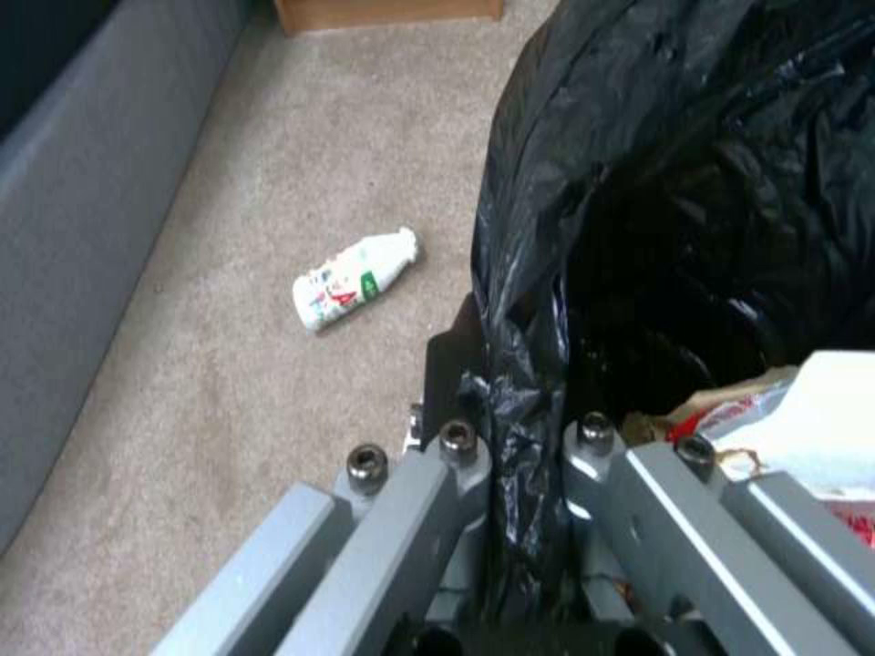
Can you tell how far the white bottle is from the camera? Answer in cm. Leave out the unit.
49.5
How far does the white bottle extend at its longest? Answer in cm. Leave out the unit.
14.5
